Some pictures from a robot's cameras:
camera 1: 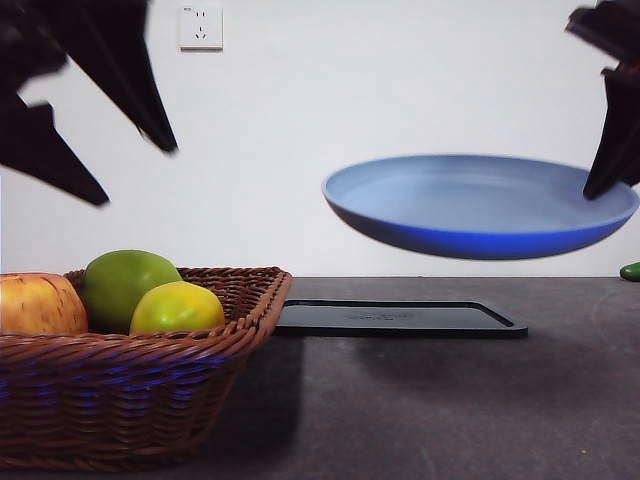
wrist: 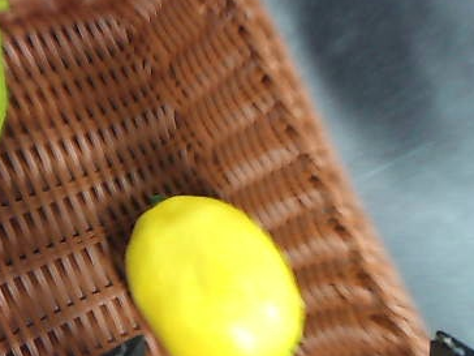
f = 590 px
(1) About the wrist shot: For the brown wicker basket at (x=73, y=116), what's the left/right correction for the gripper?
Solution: left by 89mm
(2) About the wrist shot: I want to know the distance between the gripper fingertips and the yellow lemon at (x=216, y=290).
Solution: approx. 75mm
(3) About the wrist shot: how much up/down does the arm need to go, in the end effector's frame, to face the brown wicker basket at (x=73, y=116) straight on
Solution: up by 31mm
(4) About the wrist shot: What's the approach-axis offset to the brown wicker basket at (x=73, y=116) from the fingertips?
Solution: approx. 131mm
